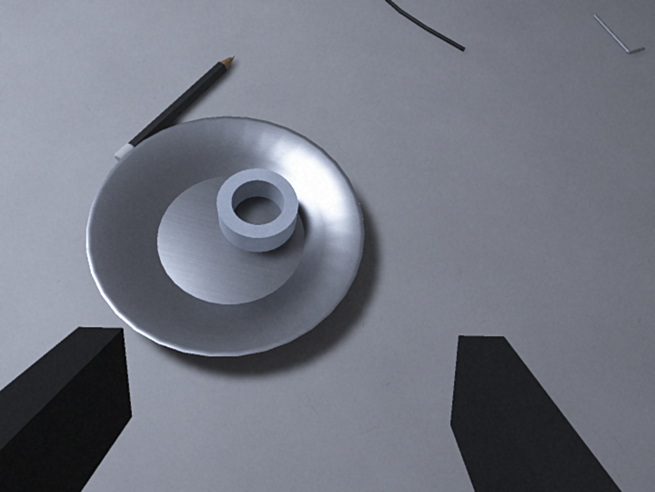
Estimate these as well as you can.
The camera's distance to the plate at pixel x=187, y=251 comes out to 0.30 m.
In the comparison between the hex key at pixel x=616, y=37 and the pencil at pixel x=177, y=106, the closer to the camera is the pencil.
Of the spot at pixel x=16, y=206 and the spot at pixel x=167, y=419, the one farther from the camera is the spot at pixel x=16, y=206.
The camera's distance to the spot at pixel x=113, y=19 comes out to 0.38 m.
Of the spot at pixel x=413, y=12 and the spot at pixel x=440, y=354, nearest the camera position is the spot at pixel x=440, y=354.
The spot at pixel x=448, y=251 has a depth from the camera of 0.33 m.
